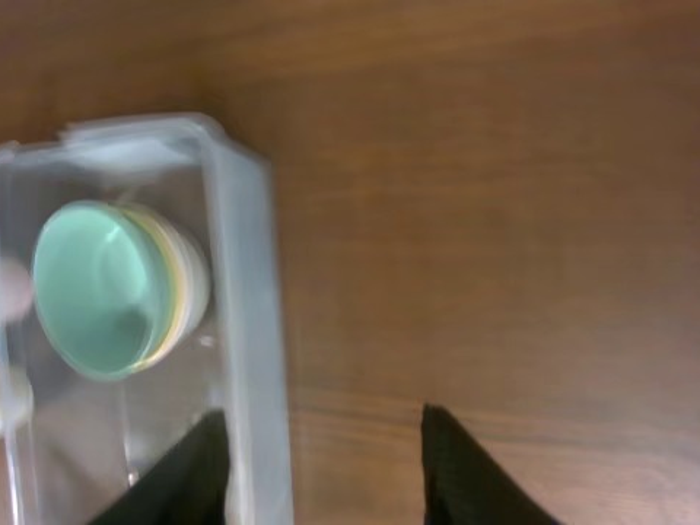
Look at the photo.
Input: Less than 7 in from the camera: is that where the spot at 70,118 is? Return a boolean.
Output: false
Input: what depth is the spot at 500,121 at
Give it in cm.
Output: 31.4 cm
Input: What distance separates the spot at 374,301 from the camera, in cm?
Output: 34.3 cm
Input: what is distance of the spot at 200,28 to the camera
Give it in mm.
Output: 371 mm
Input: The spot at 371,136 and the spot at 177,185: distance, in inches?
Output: 6.5 in
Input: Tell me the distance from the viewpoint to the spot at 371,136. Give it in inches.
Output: 13.3 in
